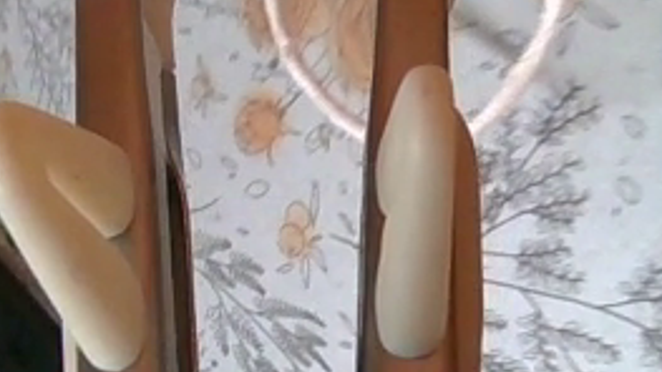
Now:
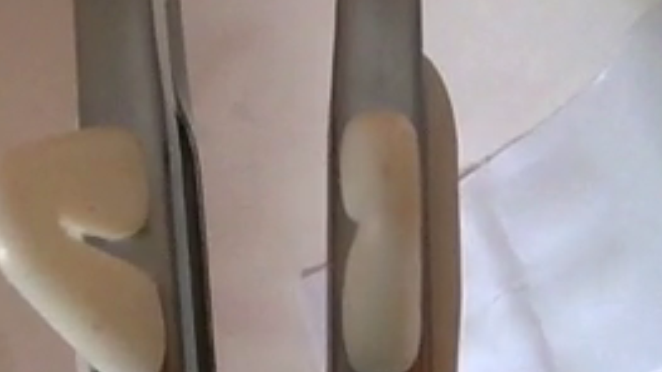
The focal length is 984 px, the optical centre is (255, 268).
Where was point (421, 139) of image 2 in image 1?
moved
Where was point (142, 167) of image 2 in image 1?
moved
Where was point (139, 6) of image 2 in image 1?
moved
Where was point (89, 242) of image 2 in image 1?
moved
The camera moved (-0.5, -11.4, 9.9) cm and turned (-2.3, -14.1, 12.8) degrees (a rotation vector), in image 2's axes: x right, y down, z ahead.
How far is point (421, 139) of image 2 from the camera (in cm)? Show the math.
Match in image 1: it moved, so can't triangulate
Estimated depth ≈ 8.2 cm
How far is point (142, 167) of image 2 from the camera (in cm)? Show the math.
Match in image 1: it moved, so can't triangulate
Estimated depth ≈ 8.4 cm
